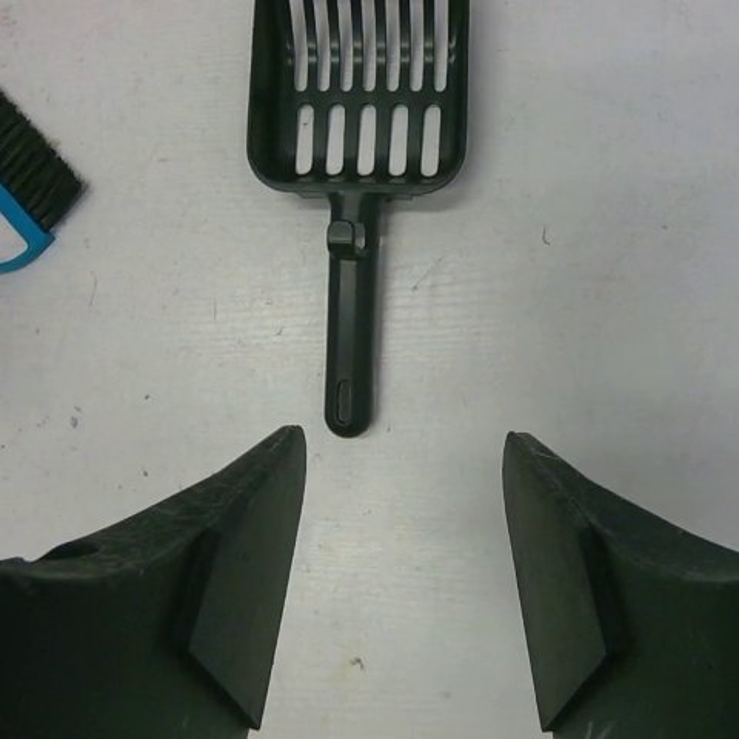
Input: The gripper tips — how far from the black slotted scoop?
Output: 21.6 cm away.
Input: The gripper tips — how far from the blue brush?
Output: 29.7 cm away.
